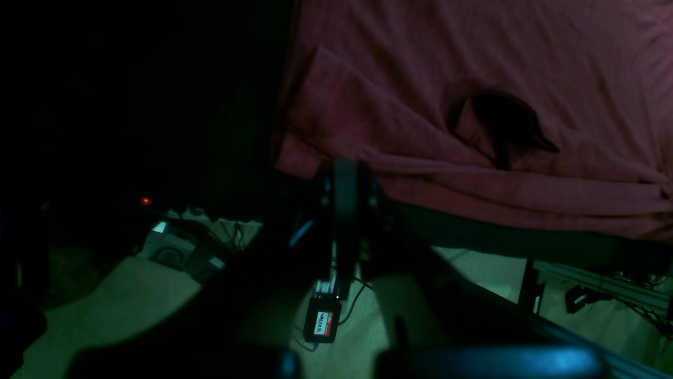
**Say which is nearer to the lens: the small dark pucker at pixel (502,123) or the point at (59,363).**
small dark pucker at pixel (502,123)

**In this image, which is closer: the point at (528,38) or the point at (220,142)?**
point at (220,142)

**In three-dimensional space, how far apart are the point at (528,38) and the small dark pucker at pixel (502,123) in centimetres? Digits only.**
7.4

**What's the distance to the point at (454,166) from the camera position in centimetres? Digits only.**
19.0

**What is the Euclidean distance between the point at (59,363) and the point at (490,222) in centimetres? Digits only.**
109.4

